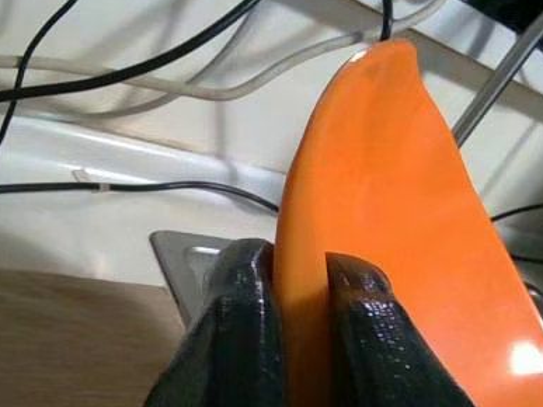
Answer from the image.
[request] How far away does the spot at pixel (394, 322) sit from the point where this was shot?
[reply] about 0.071 m
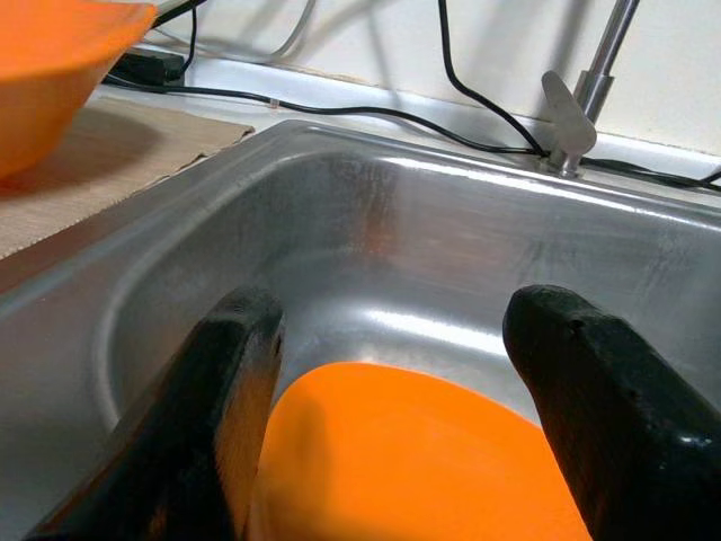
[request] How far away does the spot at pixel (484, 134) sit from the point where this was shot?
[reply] about 0.465 m
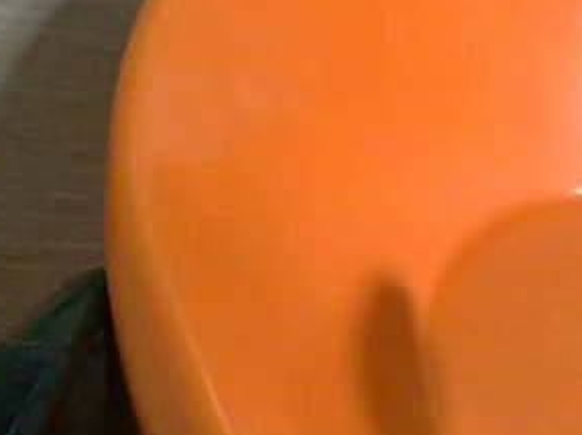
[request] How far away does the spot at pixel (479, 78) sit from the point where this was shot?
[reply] about 0.162 m
